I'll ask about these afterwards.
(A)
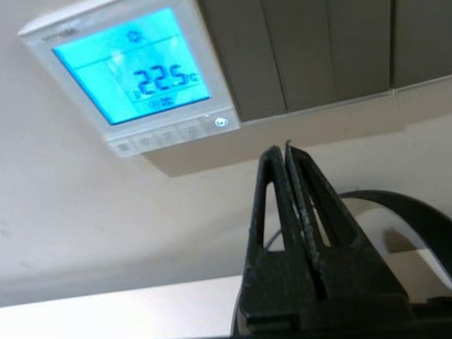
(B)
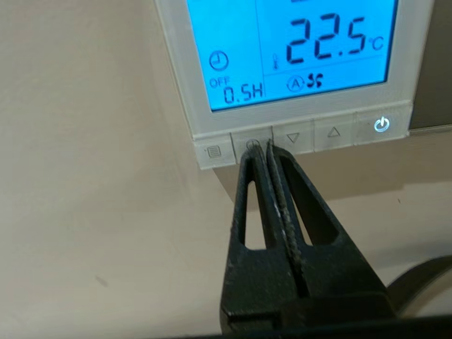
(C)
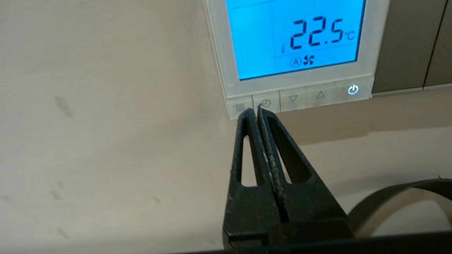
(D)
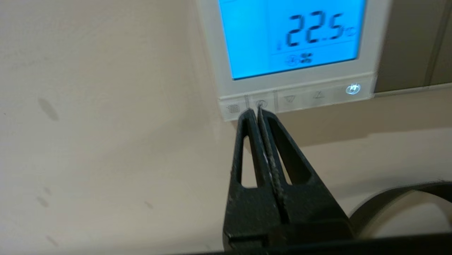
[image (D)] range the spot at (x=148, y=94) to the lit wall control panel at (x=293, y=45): 88 millimetres
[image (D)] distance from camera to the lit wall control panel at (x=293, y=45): 111 millimetres
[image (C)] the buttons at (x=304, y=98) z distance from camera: 132 millimetres
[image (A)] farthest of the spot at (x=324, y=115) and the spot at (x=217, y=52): the spot at (x=324, y=115)
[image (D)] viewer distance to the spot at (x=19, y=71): 131 millimetres
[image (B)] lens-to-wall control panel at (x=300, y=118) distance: 114 millimetres
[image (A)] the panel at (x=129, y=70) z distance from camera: 160 millimetres
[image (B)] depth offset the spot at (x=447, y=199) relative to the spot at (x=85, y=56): 49 millimetres
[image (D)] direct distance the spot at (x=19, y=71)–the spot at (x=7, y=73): 8 millimetres
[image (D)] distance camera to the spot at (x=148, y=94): 141 millimetres
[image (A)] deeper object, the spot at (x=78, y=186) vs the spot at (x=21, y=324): the spot at (x=21, y=324)
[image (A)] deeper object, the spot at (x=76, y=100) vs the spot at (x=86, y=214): the spot at (x=86, y=214)
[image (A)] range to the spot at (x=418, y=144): 210 millimetres
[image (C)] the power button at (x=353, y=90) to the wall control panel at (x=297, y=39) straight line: 46 millimetres
